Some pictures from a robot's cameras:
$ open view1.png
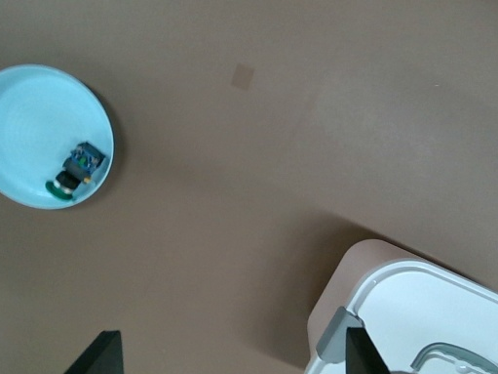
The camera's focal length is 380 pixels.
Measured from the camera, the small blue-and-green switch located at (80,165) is 0.493 m away.
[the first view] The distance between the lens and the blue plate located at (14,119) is 0.505 m.
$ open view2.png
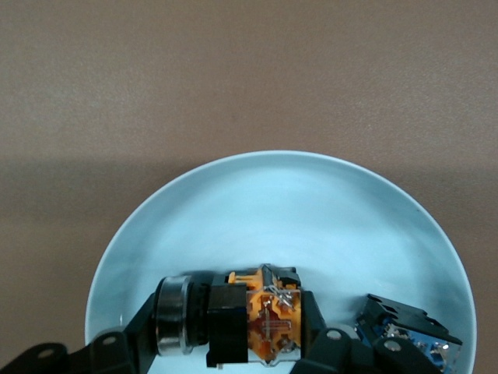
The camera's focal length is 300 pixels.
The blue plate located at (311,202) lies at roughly 0.149 m from the camera.
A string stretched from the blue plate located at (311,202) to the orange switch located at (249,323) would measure 0.062 m.
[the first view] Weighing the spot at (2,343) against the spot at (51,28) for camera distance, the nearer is the spot at (51,28).
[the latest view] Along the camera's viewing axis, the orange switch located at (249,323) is 0.130 m out.
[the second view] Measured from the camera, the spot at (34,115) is 0.151 m away.
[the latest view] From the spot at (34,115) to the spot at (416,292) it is 0.213 m.
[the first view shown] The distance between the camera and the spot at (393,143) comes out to 0.521 m.
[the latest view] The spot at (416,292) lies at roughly 0.152 m from the camera.
